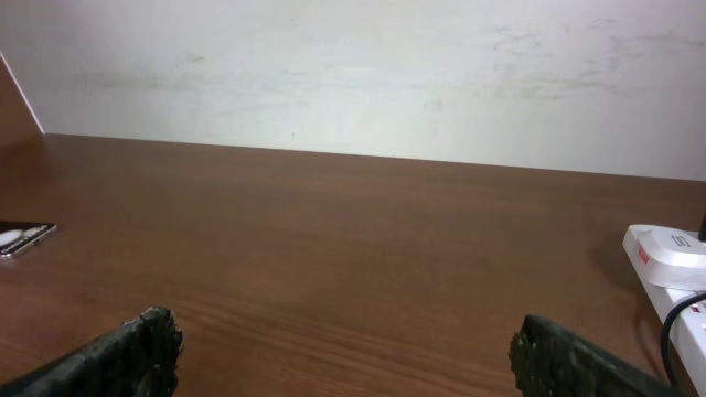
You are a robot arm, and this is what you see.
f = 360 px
> Please tell me the depth of the spot at (626, 306) as seen from the camera.
about 0.317 m
> At what distance from the camera does the spot at (231, 113) appear?
about 0.701 m
> Please tell me the depth of the spot at (81, 156) as seen from the camera.
about 0.738 m
> distance camera the spot at (277, 102)
about 0.661 m
> Depth to the spot at (145, 212), please.
about 0.516 m
> Which is closest to the camera between the spot at (469, 188) and the spot at (254, 99)?
the spot at (469, 188)
